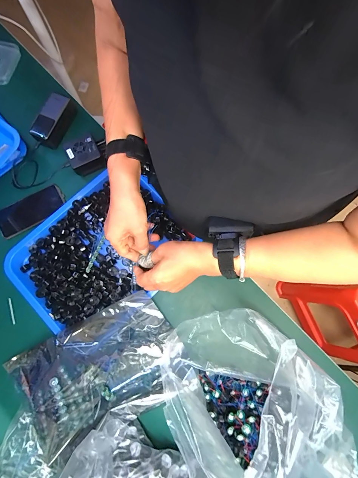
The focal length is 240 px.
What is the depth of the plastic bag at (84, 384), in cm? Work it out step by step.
Opposite edges: (0, 471), (169, 324)
True size: about 44.7 cm
Size in the image = sqrt((169 - 0)^2 + (471 - 324)^2) = 224 px
Distance from the camera = focal length * true size / size in the image = 240 * 44.7 / 224 = 47.9 cm
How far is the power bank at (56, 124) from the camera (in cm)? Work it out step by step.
Opposite edges: (69, 97), (42, 144)
True size: about 13.9 cm
Size in the image = sqrt((69 - 42)^2 + (144 - 97)^2) = 54 px
Distance from the camera = focal length * true size / size in the image = 240 * 13.9 / 54 = 61.8 cm
